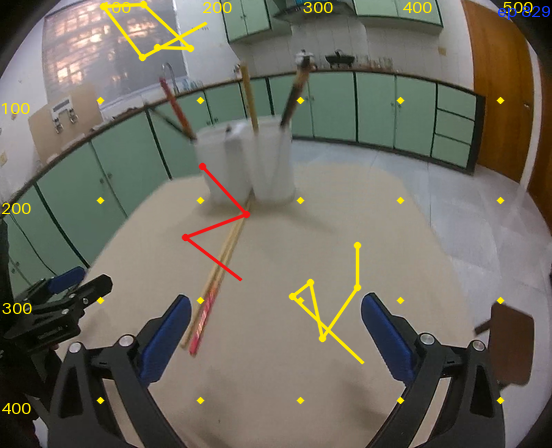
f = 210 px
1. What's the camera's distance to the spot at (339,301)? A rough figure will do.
19cm
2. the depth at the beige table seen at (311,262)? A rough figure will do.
23cm
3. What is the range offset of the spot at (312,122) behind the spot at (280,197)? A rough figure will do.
160cm
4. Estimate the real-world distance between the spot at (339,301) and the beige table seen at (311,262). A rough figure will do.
6cm
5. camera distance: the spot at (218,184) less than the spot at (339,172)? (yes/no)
yes
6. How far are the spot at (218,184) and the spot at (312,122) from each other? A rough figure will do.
199cm
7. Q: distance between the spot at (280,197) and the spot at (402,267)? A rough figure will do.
21cm
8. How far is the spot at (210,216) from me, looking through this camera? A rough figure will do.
34cm
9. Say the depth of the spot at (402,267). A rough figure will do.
21cm
